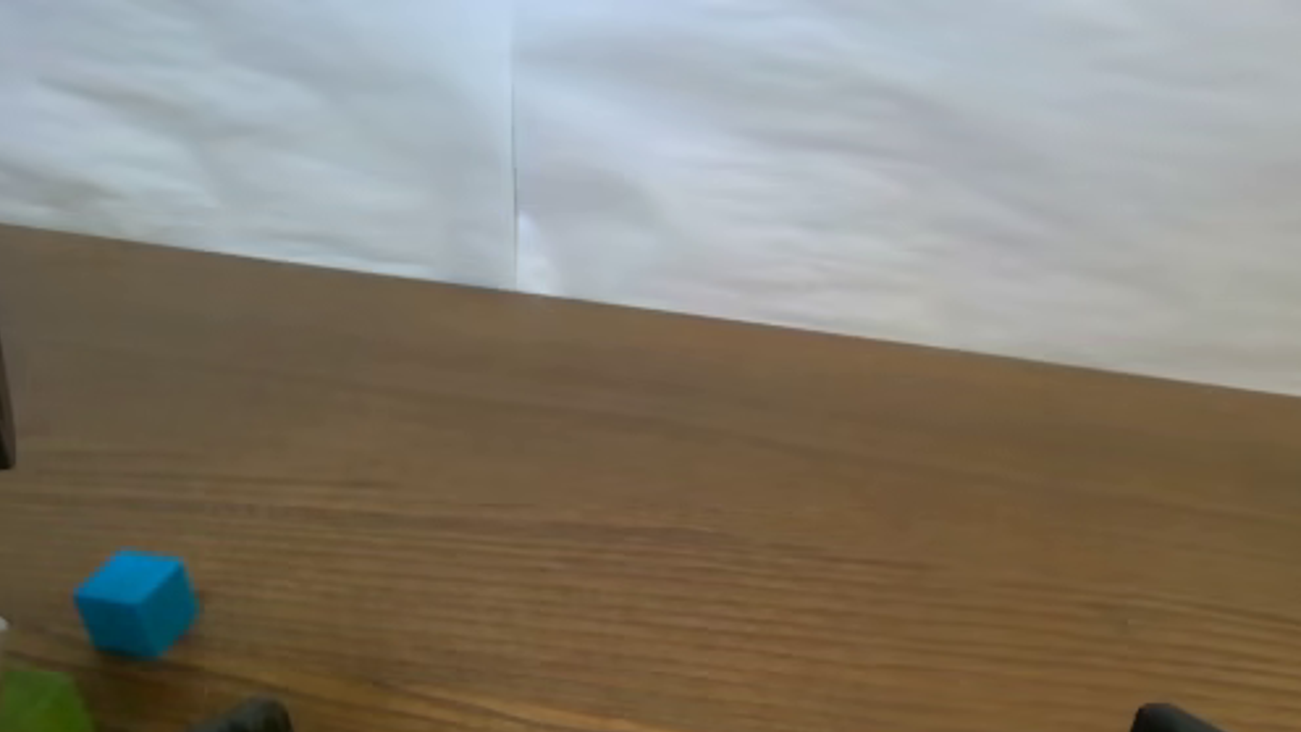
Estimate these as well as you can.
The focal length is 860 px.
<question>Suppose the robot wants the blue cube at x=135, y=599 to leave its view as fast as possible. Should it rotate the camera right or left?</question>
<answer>Right</answer>
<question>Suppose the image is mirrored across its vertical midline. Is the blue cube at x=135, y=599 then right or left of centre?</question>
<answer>Right</answer>
